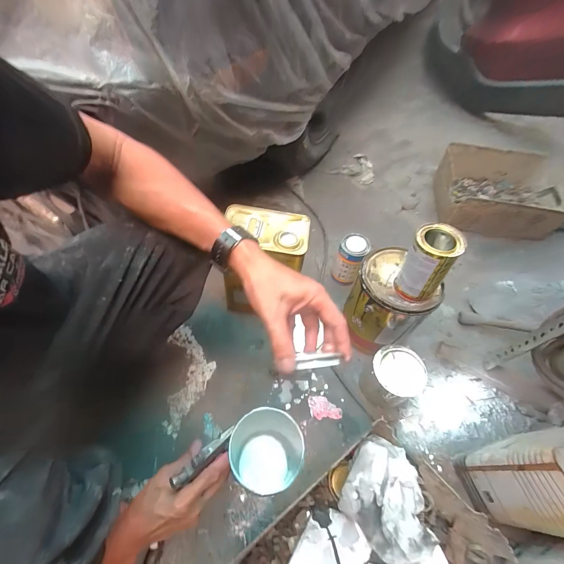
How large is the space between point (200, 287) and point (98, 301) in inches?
5.01

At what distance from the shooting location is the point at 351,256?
705 mm

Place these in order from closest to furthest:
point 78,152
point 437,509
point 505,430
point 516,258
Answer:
point 78,152
point 437,509
point 505,430
point 516,258

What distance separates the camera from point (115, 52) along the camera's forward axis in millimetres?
388

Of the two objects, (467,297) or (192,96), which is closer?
(192,96)

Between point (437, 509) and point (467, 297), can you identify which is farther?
point (467, 297)

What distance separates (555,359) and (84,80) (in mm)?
915

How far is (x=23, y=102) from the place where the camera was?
0.22 m

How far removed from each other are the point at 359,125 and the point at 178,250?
122.0cm

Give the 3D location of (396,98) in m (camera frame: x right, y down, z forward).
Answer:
(0.544, -0.873, 1.356)

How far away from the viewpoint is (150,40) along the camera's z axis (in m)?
0.39

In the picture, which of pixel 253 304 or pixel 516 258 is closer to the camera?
pixel 253 304

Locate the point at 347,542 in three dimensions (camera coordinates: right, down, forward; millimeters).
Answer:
(103, 410, 449)

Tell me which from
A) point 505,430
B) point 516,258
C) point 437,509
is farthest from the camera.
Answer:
point 516,258

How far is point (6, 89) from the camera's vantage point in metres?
0.20

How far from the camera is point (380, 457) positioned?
47.8 centimetres

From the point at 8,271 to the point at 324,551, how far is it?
55.9 centimetres

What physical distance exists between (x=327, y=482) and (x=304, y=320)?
336mm

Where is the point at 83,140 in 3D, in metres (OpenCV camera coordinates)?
(-0.191, -0.136, 0.275)

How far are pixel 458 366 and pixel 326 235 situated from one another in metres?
0.48

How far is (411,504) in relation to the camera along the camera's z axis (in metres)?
0.45

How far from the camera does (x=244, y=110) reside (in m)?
0.56

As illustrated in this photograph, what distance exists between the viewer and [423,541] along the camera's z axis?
1.331ft
